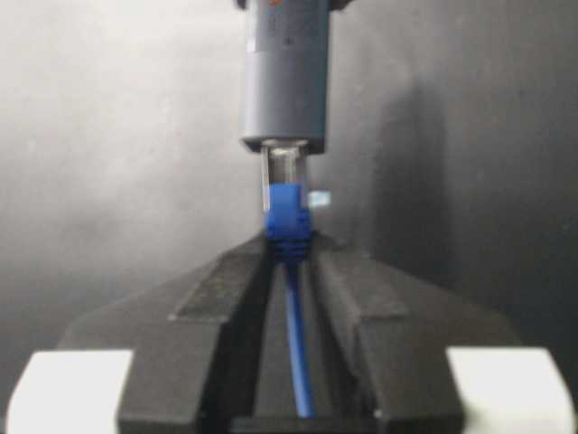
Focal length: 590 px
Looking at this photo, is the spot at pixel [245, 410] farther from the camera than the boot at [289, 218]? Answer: No.
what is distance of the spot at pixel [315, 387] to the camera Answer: 211 mm.
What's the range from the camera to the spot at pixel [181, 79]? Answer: 260 mm.
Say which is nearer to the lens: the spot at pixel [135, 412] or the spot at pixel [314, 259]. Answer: The spot at pixel [135, 412].
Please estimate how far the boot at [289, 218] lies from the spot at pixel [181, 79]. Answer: 142 mm.
